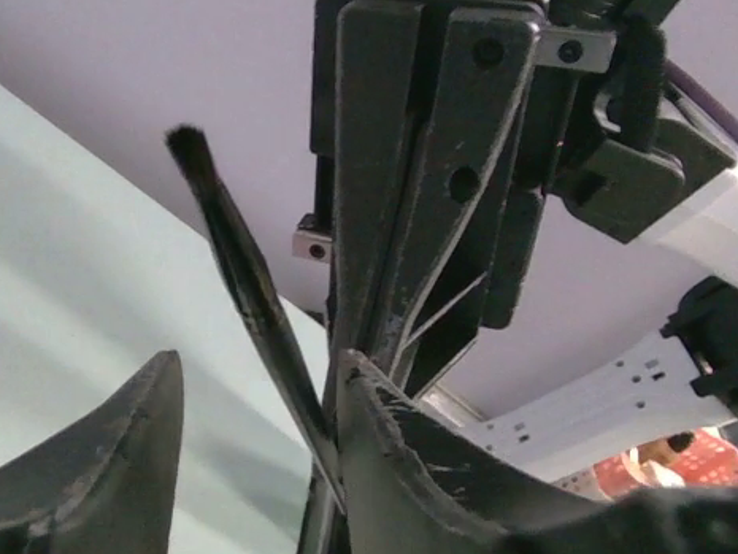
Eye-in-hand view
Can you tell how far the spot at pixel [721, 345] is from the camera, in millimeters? 481
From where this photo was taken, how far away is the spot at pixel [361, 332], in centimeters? 17.9
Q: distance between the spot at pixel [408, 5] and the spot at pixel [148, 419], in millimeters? 128
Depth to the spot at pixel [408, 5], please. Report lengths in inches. 7.0
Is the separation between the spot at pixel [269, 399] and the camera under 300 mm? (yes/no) No
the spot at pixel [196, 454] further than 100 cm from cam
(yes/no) No
